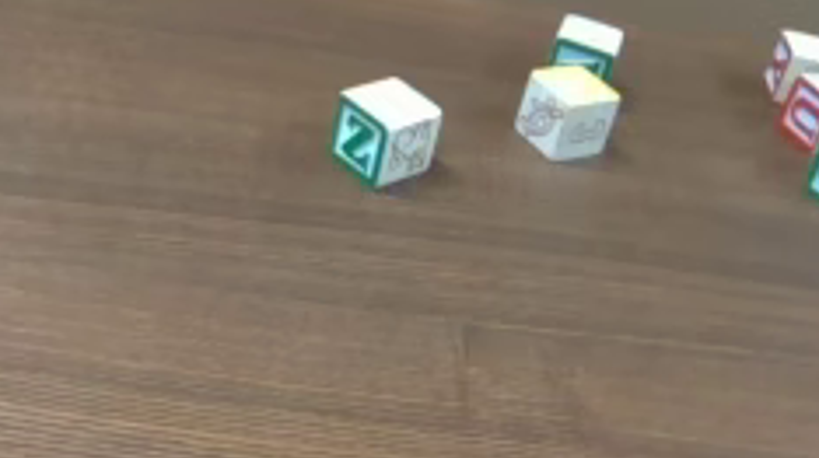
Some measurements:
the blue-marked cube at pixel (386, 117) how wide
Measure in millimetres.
Close to 42 mm.
